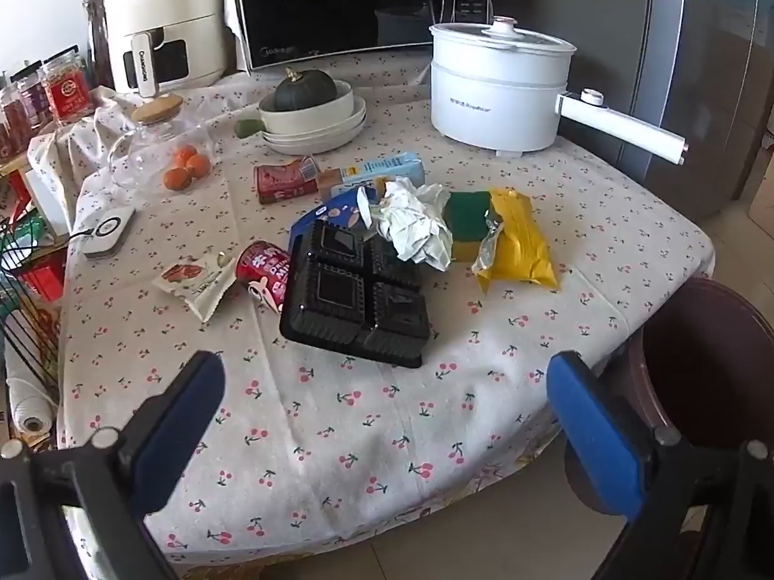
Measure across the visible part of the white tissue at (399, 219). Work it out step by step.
True size ≈ 7.7 cm
Opposite edges: (359, 211), (448, 229)
Size in the image = √((448 - 359)² + (229 - 211)²) = 91 px
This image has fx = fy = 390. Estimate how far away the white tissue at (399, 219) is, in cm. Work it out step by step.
Distance = focal length × true size / size in the image = 390 × 7.7 / 91 = 33.0 cm
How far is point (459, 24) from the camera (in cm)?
58.3
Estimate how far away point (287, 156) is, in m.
0.564
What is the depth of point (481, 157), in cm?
55.5
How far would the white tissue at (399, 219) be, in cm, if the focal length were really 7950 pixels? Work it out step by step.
Distance = focal length × true size / size in the image = 7950 × 7.7 / 91 = 672.7 cm
